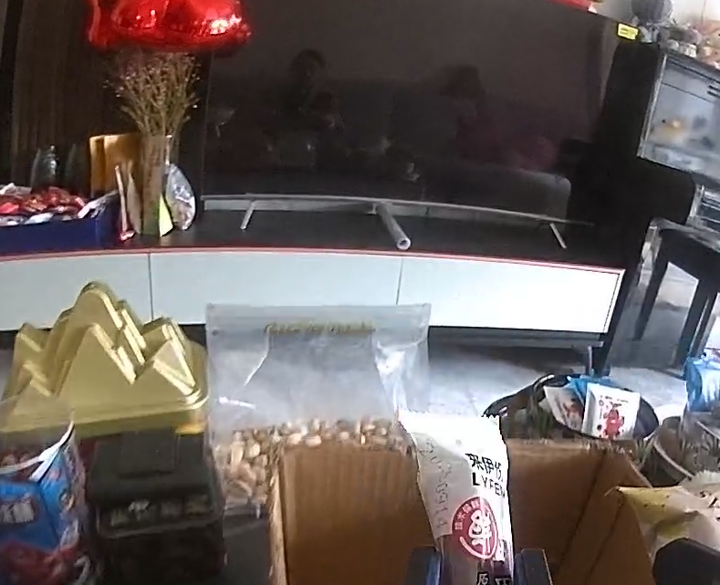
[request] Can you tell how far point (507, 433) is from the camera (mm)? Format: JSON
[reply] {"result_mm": 609}
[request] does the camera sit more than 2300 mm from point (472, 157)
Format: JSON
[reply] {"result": false}
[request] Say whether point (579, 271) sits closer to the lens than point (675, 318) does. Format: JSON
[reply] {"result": true}
